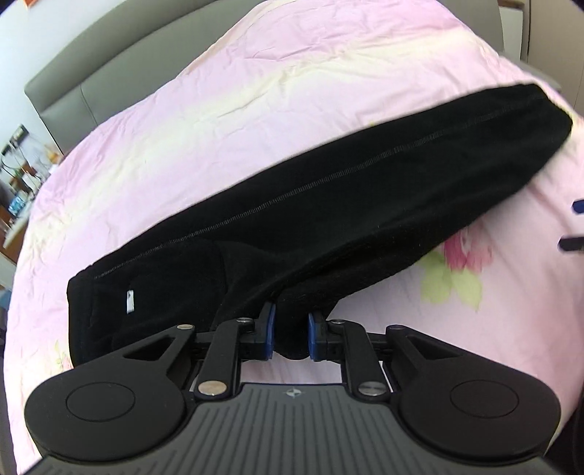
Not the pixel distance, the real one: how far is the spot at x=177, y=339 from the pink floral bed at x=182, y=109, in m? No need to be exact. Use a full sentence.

The pink floral bed at x=182, y=109 lies at a distance from the spot at x=177, y=339 of about 0.68 metres.

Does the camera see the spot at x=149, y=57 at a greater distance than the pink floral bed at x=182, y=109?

yes

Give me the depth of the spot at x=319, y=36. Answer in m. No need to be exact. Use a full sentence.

The z-distance from the camera to the spot at x=319, y=36 is 0.61 metres.

